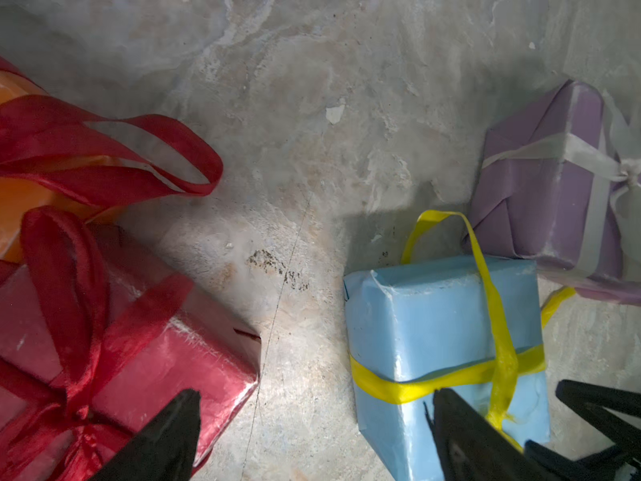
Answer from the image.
Break down the path from the hand to the orange box at pixel (73,146) into its three gripper-frame parts. Use a full sentence.

From the current fingertip position, the orange box at pixel (73,146) is reached by moving 118 mm to the left, 69 mm up and 76 mm forward.

To get my fingers lined up with the red box at pixel (69,291), which way and how far do I move sideways? Use a full sentence.

Measured sideways from the fingers, the position of the red box at pixel (69,291) is 117 mm to the left.

Determine the lateral and vertical displacement of the end effector required to align it with the silvery white bow at pixel (630,175) in the gripper's frame. Use a full sentence.

You point straight at the silvery white bow at pixel (630,175) after moving 261 mm to the right and 36 mm up.

How far forward along the approach axis does the silvery white bow at pixel (630,175) sit relative to the gripper's fingertips? Use a full sentence.

The remaining forward travel before the fingers are even with the silvery white bow at pixel (630,175) is 161 mm.

